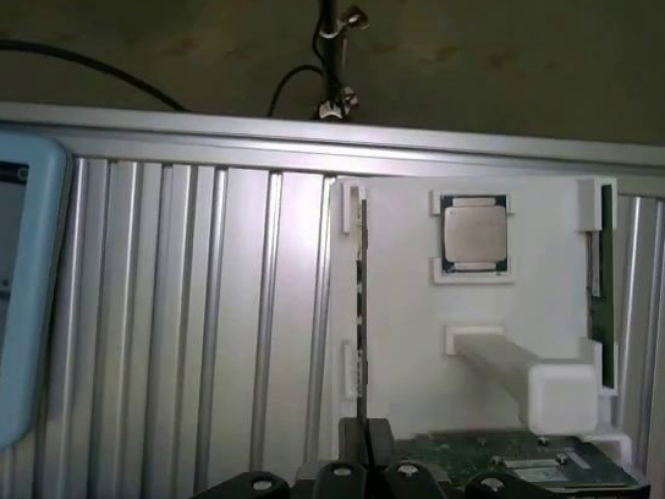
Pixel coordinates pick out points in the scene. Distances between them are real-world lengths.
<question>how far apart pixel (415, 207) and pixel (544, 40)</question>
<answer>110.6 centimetres</answer>
<question>Estimate the true distance between pixel (94, 43) and pixel (589, 247).</question>
<answer>128.5 centimetres</answer>
<question>Checking: how far is pixel (544, 40) from my camera right now?</question>
<answer>120.4 centimetres</answer>
<question>How far is pixel (113, 165) to pixel (40, 122)?</question>
<answer>6.0 centimetres</answer>
<question>how about pixel (589, 247), is it farther than 60 centimetres from the camera
(Y/N)</question>
<answer>N</answer>
